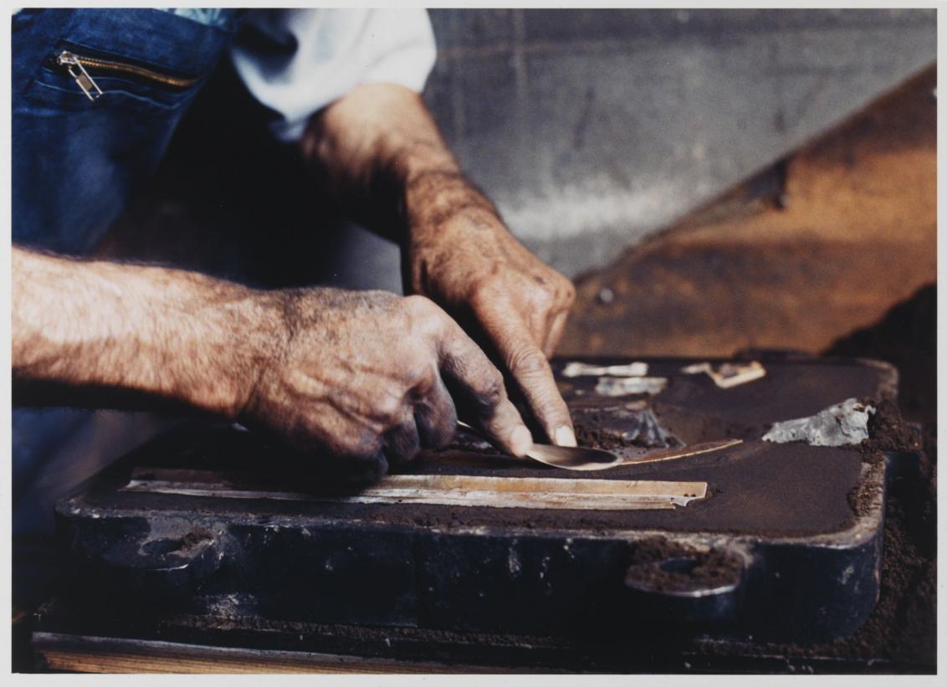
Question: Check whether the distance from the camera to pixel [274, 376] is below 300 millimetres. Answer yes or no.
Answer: no

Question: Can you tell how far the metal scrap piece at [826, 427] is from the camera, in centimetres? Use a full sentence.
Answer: The z-distance from the camera to the metal scrap piece at [826, 427] is 71.6 centimetres.

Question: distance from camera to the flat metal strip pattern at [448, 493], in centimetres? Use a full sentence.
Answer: Relative to the camera, the flat metal strip pattern at [448, 493] sits at a depth of 66.4 centimetres.

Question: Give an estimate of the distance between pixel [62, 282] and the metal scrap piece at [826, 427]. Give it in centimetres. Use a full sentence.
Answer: The real-world distance between pixel [62, 282] and the metal scrap piece at [826, 427] is approximately 38.8 centimetres.

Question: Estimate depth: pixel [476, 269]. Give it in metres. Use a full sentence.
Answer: The depth of pixel [476, 269] is 0.794 metres.

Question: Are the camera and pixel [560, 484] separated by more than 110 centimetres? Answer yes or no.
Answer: no

